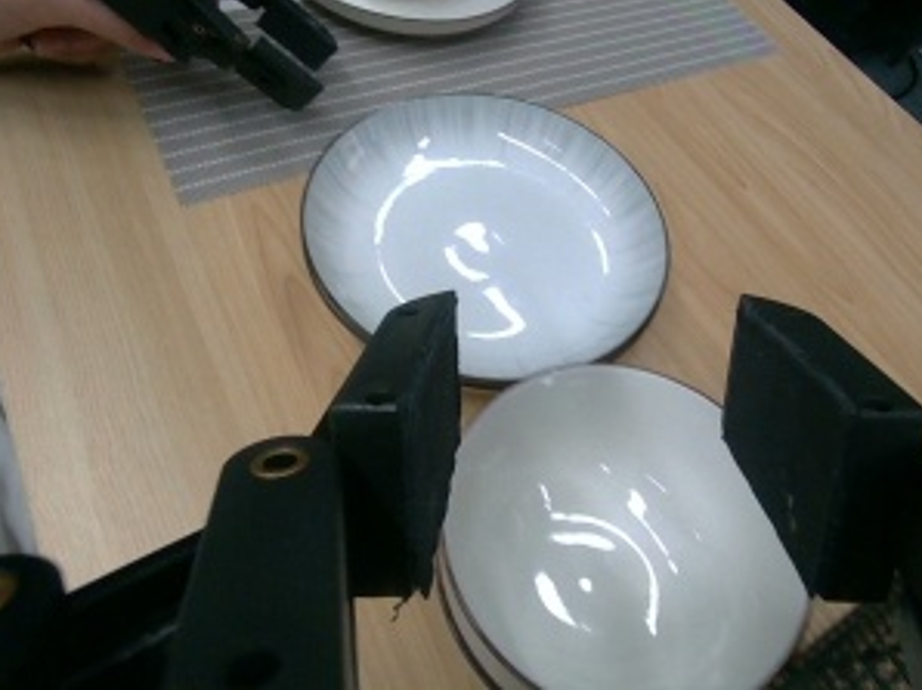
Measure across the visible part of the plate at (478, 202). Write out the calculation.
Physical span ≈ 17.6 cm
Edges: (319, 162), (650, 308)
Apparent span = √((650 - 319)² + (308 - 162)²) = 362 px
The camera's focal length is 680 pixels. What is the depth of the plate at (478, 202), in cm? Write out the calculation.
Distance from the camera = focal length × physical span / apparent span = 680 × 17.6 / 362 = 33.1 cm
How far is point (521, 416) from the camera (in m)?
0.229
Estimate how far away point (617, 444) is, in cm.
24.4
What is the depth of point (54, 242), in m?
0.320
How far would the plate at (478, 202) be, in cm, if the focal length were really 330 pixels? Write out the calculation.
Distance from the camera = focal length × physical span / apparent span = 330 × 17.6 / 362 = 16.0 cm
